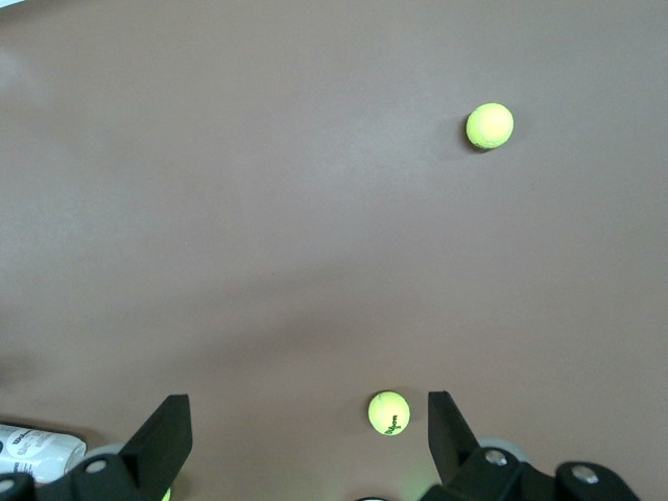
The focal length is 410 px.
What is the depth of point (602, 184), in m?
0.64
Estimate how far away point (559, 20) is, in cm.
60.8
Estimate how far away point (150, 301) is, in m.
0.68
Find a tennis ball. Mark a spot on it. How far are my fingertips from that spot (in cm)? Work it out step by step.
Where the fingertips would meet: pixel (310, 399), depth ~ 16.4 cm
Tennis ball: pixel (388, 407), depth ~ 64.8 cm
Forward = object depth - fingertip depth = 64.8 - 16.4 = 48.4 cm
Right of the fingertips ~ 9.5 cm
Down from the fingertips ~ 19.0 cm
Total distance = sqrt(forward**2 + right**2 + down**2) = sqrt(48.4**2 + 9.5**2 + 19.0**2) = 52.9 cm
